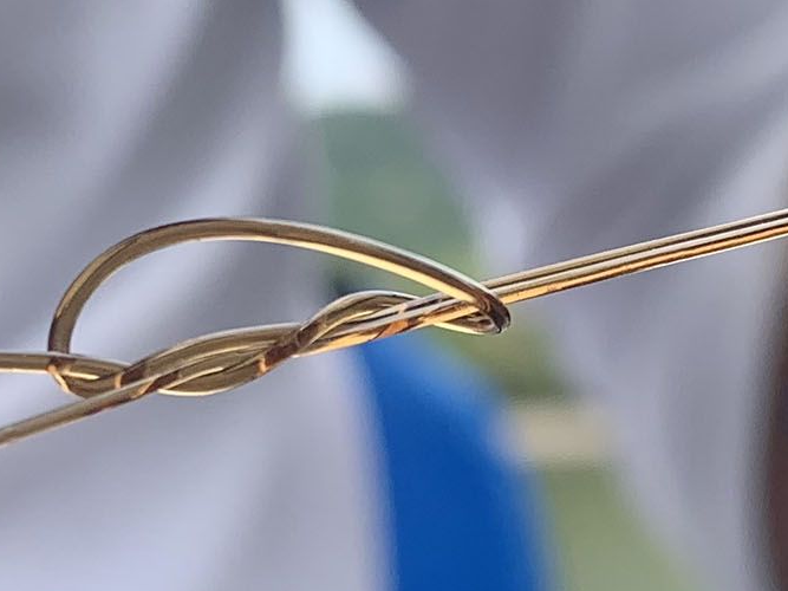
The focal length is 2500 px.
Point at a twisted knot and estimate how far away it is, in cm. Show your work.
Pixel: (268, 341)
Edge pixels: (45, 336), (499, 296)
Size in pixels = √((499 - 45)² + (336 - 296)²) = 456 px
True size ≈ 1.5 cm
Depth = focal length × true size / size in pixels = 2500 × 1.5 / 456 = 8.2 cm
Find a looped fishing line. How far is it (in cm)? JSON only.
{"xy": [365, 316], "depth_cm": 8.1}
